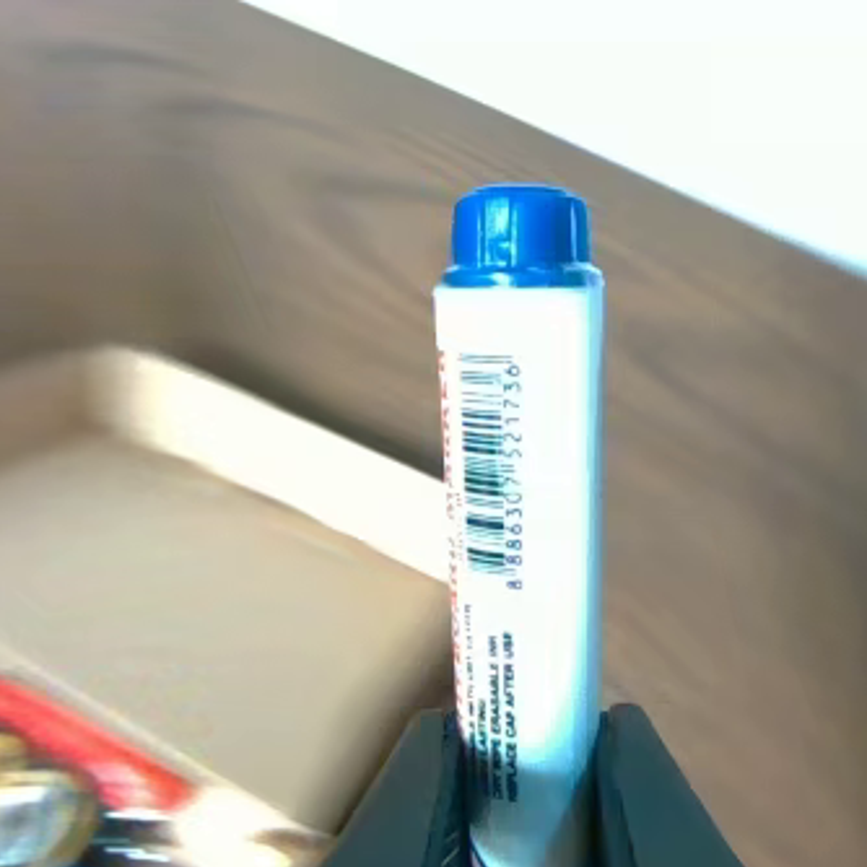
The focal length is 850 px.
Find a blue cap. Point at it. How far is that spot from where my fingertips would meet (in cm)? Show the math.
Where the fingertips would meet: at (535, 773), depth ≈ 9.5 cm
Blue cap: at (520, 232), depth ≈ 6.7 cm
Forward = object depth - fingertip depth = 6.7 - 9.5 = -2.8 cm
Right of the fingertips ≈ -0.1 cm
Down from the fingertips ≈ -5.3 cm
Straight-line distance = √(forward² + right² + down²) = √((-2.8)² + (-0.1)² + (-5.3)²) = 6.0 cm
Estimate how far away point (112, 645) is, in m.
0.26
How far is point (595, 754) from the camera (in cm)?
8.1
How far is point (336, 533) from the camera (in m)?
0.36
